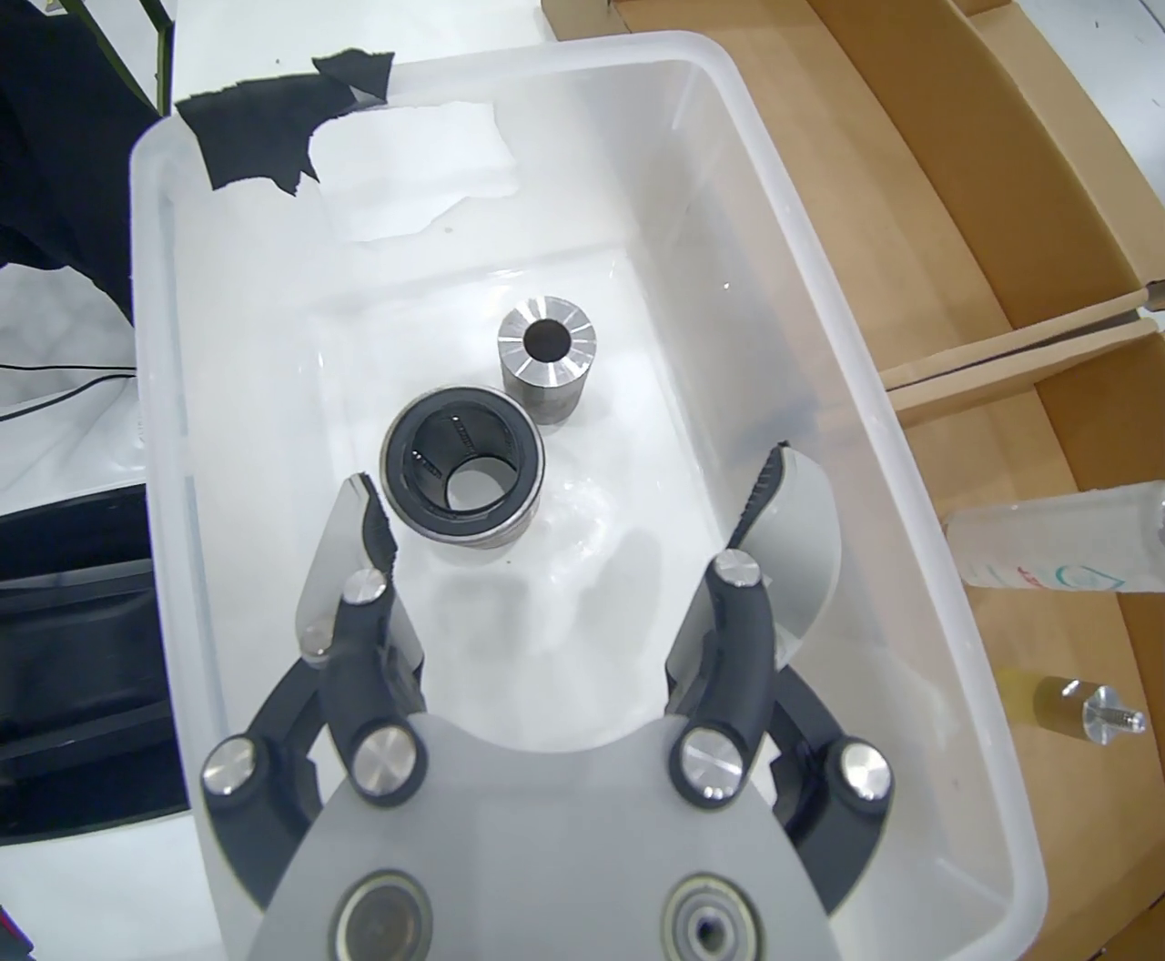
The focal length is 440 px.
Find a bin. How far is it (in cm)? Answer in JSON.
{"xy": [154, 382], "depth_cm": 11.3}
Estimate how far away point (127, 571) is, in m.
0.51
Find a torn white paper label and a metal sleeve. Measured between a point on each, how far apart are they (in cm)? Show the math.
Torn white paper label: pixel (410, 183), depth ≈ 16.3 cm
Metal sleeve: pixel (545, 369), depth ≈ 16.2 cm
Gap in the image plane ≈ 8.8 cm
Depth gap = 16.3 - 16.2 = 0.1 cm
Total distance = √(gap in the image plane² + depth gap²) = √(8.8² + 0.1²) = 8.8 cm
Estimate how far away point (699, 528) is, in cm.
20.3
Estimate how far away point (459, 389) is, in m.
0.14
